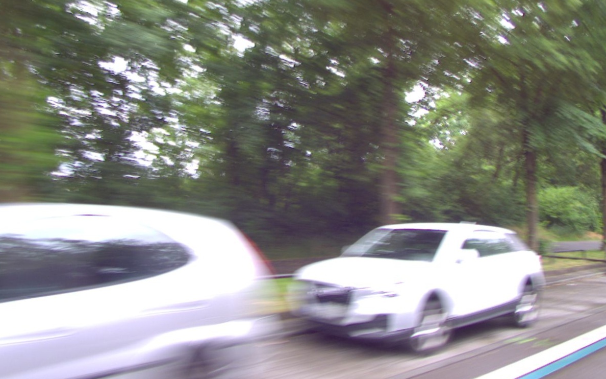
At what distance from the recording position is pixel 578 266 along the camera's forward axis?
52.1 ft

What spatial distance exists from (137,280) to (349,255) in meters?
3.96

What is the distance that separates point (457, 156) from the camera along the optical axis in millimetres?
27687

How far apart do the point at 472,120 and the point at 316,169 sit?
741 centimetres

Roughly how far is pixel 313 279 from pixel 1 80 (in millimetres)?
4401

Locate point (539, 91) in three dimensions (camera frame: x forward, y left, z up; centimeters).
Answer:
(1705, -740, 296)

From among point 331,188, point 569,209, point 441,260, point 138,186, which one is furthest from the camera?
point 569,209

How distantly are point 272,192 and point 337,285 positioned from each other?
55.3 feet

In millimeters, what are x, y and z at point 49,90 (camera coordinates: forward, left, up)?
(5951, 3081, 1159)

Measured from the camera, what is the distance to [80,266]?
4.39 metres

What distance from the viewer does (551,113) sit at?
54.3 feet

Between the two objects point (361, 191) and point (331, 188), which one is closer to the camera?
point (361, 191)

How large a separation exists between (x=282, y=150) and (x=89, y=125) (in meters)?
6.24

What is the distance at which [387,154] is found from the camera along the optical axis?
38.4ft

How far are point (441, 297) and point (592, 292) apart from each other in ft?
23.6

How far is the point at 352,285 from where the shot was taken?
5906 millimetres

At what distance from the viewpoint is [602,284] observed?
43.6ft

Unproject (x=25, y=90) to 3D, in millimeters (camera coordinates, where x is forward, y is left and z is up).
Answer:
(5738, 3269, 1127)

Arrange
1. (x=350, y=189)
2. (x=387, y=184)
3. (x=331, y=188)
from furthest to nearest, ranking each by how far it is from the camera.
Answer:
(x=331, y=188) > (x=350, y=189) > (x=387, y=184)

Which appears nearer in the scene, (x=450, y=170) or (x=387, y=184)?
(x=387, y=184)

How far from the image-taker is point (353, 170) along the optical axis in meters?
21.2

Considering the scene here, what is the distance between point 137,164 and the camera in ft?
50.3

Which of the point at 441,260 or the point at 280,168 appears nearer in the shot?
the point at 441,260
